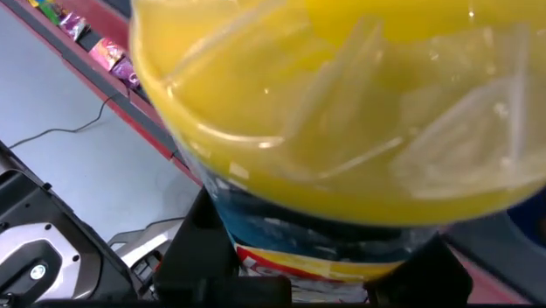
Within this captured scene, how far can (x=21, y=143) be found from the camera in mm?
1361

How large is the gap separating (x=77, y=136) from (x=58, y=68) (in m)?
0.40

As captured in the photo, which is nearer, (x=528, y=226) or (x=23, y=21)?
(x=528, y=226)

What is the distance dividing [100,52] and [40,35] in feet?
3.12

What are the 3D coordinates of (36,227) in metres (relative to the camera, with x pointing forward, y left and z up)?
(0.344, 0.285, -0.088)

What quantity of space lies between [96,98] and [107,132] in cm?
19.3

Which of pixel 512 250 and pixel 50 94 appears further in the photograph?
pixel 50 94

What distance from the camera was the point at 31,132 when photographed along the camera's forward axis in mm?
1359

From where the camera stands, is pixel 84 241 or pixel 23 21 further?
pixel 23 21

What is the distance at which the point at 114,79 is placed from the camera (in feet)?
2.63

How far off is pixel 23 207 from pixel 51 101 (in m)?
1.34

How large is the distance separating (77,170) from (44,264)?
1133 mm

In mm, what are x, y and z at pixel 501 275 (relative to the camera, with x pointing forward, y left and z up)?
(180, -142, -75)

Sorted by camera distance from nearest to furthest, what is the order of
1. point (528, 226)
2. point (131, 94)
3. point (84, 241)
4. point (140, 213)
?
point (528, 226) → point (84, 241) → point (131, 94) → point (140, 213)

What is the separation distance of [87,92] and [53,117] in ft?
0.65

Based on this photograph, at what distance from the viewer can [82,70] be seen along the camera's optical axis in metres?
1.36

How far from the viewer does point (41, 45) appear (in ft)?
4.94

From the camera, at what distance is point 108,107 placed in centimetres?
135.2

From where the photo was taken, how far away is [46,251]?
1.103 ft

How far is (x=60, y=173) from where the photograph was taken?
128.8 centimetres

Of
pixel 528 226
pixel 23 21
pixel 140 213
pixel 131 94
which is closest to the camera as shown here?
pixel 528 226

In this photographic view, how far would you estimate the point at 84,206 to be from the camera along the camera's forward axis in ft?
4.02

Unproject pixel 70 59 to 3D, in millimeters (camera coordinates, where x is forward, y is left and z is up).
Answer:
(1387, 986, 457)
